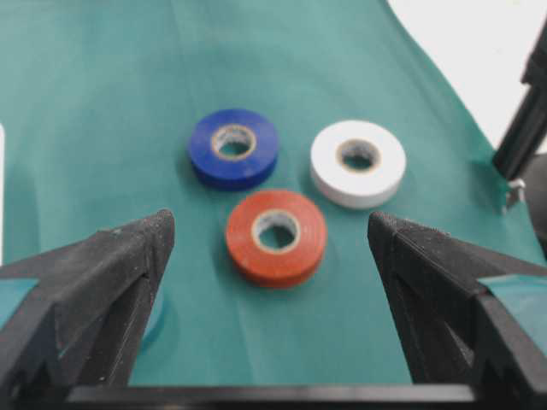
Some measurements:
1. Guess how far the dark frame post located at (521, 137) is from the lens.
~40.4cm
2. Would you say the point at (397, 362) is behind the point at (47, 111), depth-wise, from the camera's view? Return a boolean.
false
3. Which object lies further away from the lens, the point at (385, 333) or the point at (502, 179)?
the point at (502, 179)
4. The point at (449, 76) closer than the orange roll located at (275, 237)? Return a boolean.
false
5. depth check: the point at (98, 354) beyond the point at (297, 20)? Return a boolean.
false
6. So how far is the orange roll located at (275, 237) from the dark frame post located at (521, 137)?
~19.9cm
